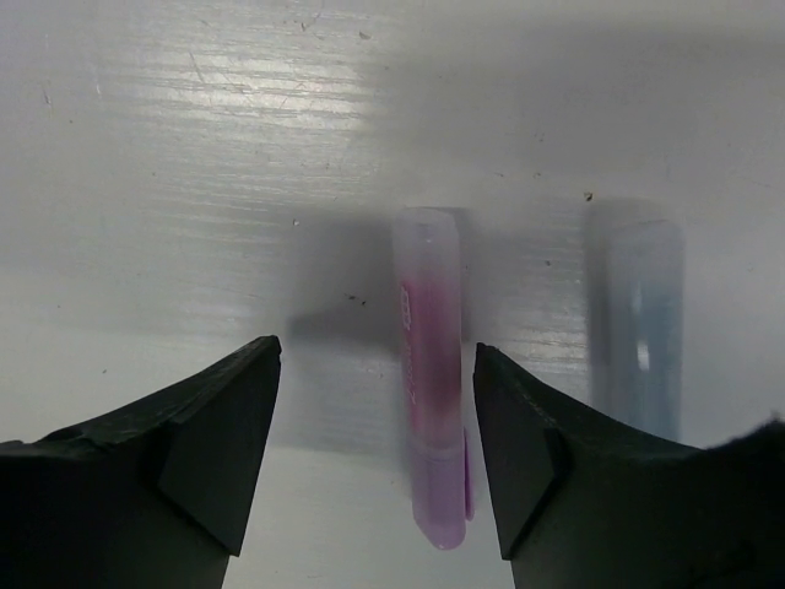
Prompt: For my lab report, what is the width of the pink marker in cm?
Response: 1.8

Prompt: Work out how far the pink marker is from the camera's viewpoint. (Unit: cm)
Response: 14.6

